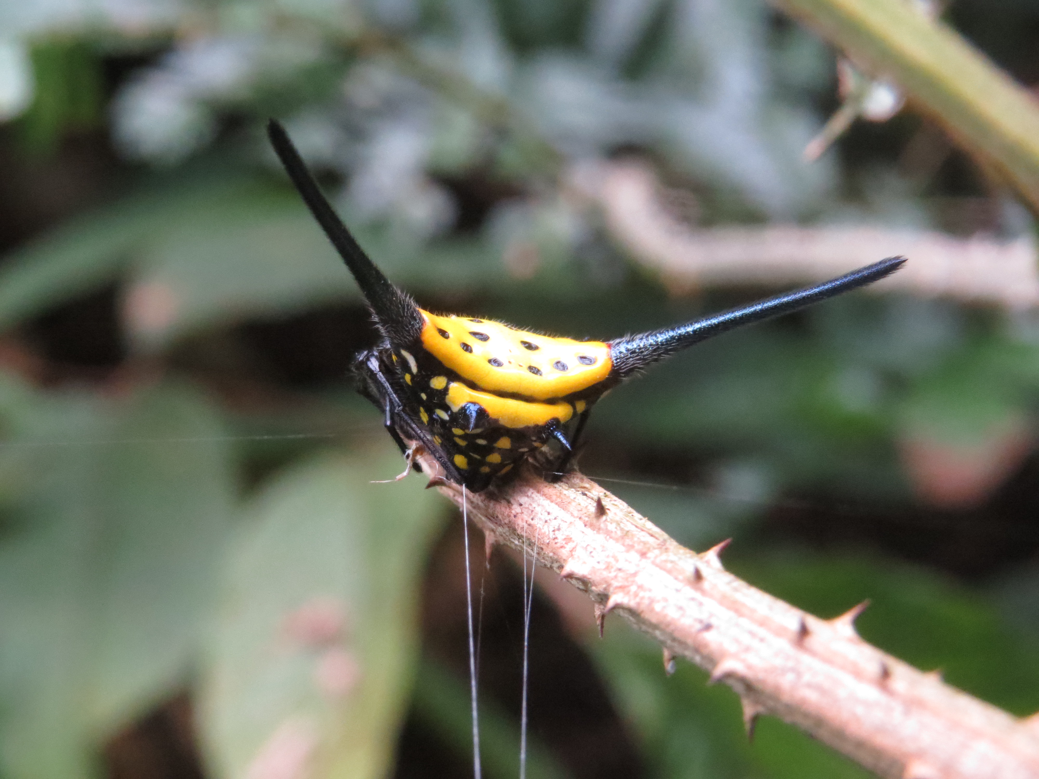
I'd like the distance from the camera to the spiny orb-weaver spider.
As far as I can tell, the spiny orb-weaver spider is 0.054 m from the camera.
